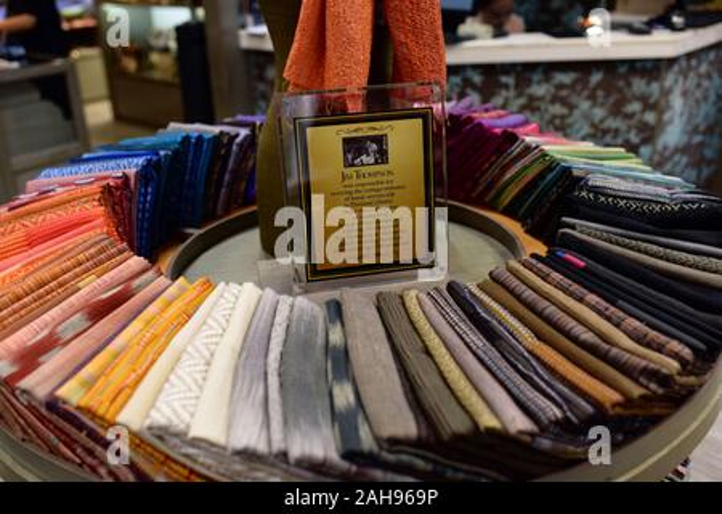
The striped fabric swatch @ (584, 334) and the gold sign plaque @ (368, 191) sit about 0.29 meters from each other.
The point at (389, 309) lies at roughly 1.07 meters from the camera.
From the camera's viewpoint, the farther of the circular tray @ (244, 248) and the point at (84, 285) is the circular tray @ (244, 248).
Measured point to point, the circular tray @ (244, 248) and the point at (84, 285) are 0.31 meters apart.
